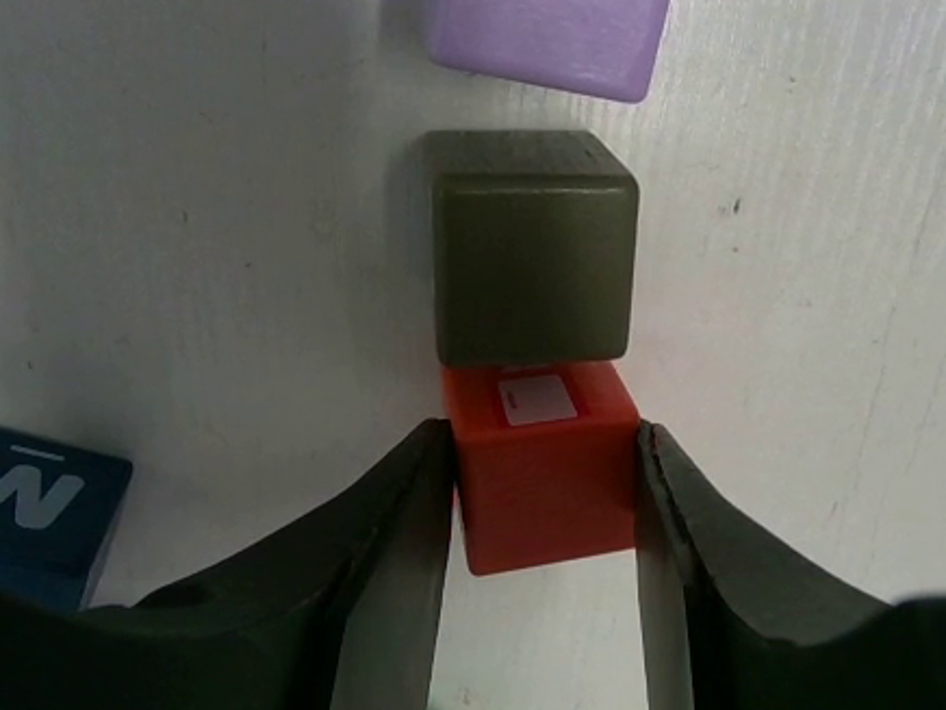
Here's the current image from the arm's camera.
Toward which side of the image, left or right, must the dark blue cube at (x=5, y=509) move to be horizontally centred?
right
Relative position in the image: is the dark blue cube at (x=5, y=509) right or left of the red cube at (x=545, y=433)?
left
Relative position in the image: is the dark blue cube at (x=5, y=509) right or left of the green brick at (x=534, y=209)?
left
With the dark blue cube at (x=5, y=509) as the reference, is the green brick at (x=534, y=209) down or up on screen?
up
